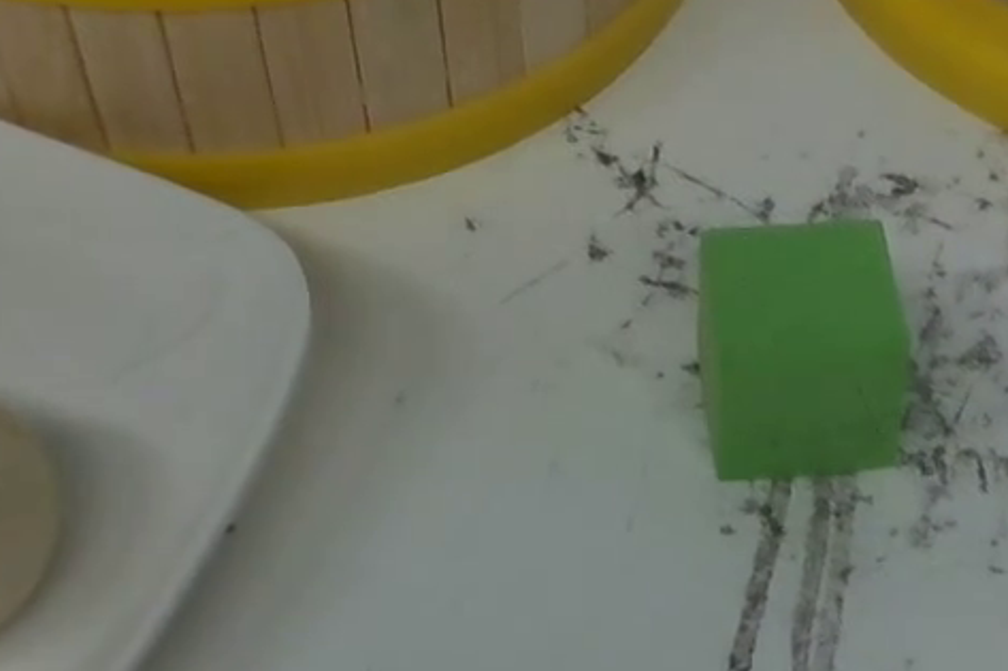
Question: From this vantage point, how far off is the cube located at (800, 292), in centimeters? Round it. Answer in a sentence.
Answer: The range from the camera to the cube located at (800, 292) is 35 cm.

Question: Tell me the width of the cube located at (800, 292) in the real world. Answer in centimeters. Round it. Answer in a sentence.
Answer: To fit around the cube located at (800, 292), the fingers should spread 4 cm.

